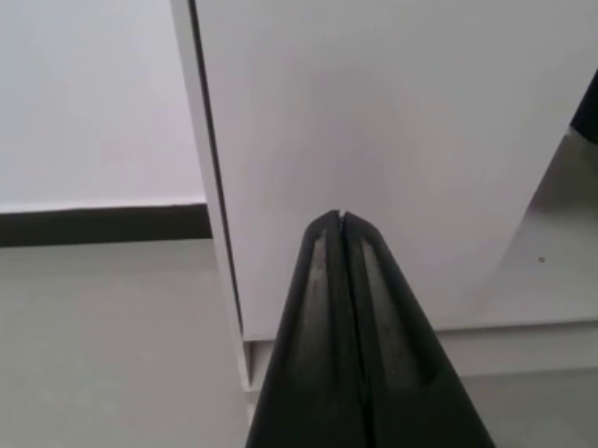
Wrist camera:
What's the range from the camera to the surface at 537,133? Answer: Roughly 287 mm.
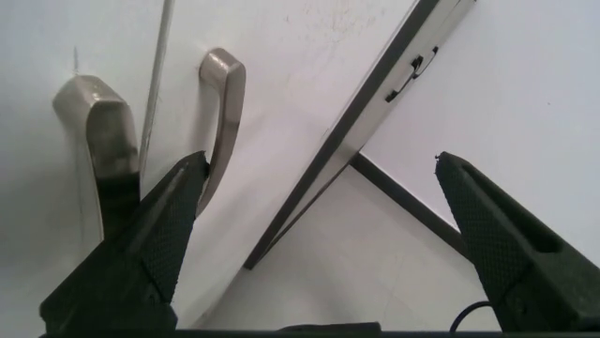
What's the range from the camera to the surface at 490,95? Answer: Roughly 955 mm.
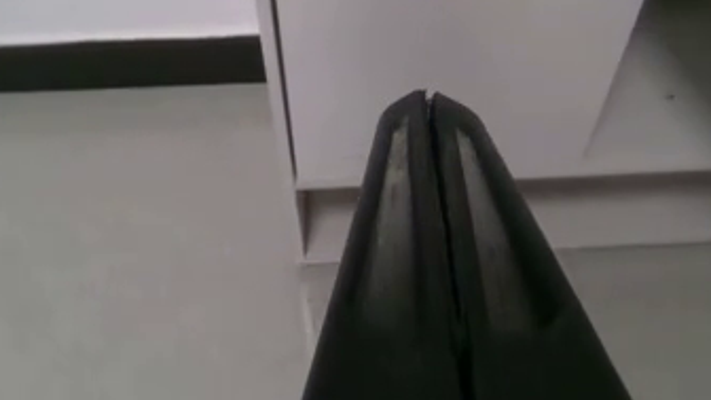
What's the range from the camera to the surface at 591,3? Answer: Roughly 364 mm.
